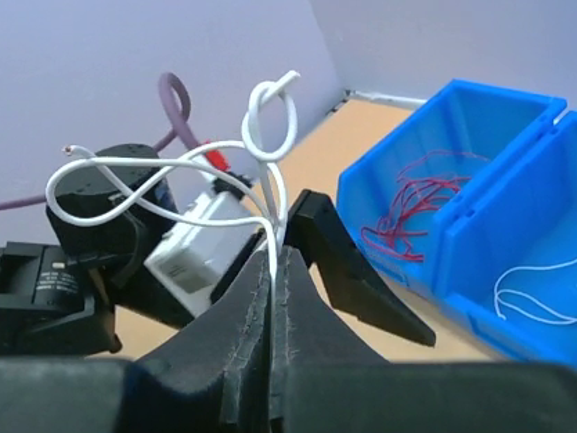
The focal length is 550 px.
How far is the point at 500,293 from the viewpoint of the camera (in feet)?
1.845

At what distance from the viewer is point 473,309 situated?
50.4 centimetres

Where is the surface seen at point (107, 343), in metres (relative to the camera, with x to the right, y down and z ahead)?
(-0.113, 0.079, 0.344)

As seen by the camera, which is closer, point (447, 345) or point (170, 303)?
point (170, 303)

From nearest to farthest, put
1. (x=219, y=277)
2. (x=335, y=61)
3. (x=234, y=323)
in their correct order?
(x=234, y=323)
(x=219, y=277)
(x=335, y=61)

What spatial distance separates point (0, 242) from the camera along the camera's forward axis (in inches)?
28.70

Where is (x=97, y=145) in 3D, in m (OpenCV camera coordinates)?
(-0.269, -0.100, 0.769)

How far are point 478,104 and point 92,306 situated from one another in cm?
49.9

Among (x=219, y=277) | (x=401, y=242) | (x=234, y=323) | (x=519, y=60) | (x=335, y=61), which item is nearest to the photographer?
(x=234, y=323)

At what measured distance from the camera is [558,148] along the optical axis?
1.806 ft

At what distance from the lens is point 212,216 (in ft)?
0.861

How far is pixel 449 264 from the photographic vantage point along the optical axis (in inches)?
20.14

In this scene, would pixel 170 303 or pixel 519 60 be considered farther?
pixel 519 60

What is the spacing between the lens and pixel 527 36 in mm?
671

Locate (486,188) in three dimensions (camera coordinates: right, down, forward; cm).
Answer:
(19.0, -2.7, 52.1)

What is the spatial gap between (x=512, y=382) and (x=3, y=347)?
351 mm

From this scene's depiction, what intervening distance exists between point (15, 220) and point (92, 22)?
0.924 ft

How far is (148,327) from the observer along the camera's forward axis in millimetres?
725

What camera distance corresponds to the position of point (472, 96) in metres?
0.641

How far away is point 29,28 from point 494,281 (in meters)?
0.623

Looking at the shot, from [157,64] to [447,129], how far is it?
42.0 centimetres

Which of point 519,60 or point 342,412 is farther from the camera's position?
point 519,60

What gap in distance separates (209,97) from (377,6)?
0.294m
